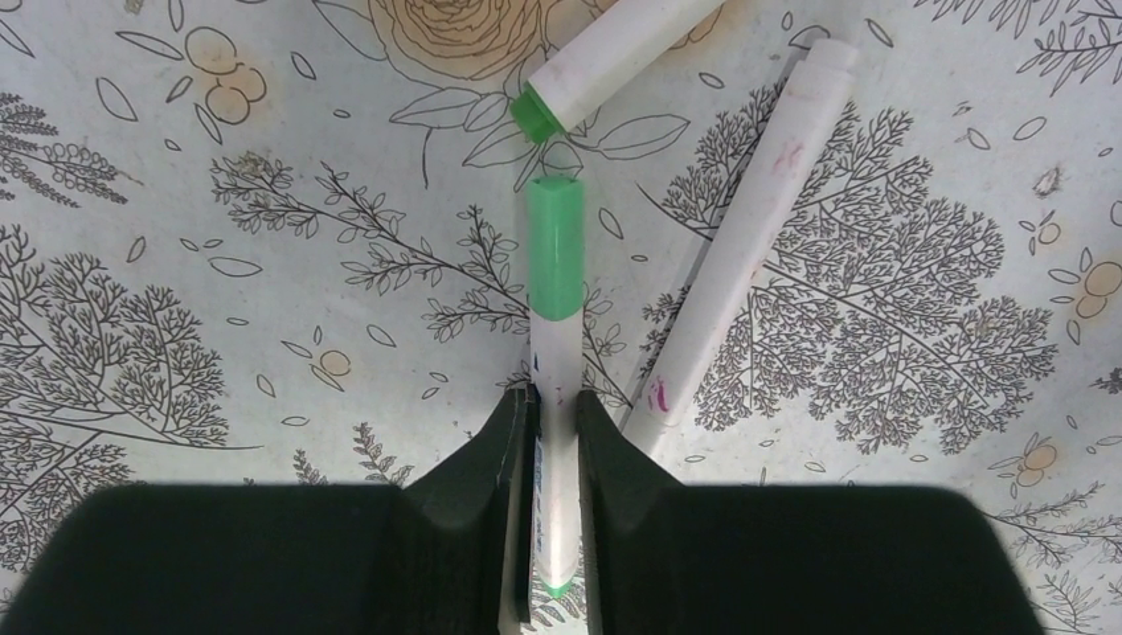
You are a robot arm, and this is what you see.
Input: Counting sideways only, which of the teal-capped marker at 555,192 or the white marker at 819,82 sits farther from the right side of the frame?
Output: the teal-capped marker
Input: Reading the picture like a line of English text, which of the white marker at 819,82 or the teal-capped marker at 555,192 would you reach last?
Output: the white marker
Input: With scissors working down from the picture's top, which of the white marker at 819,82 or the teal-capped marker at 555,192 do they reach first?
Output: the white marker
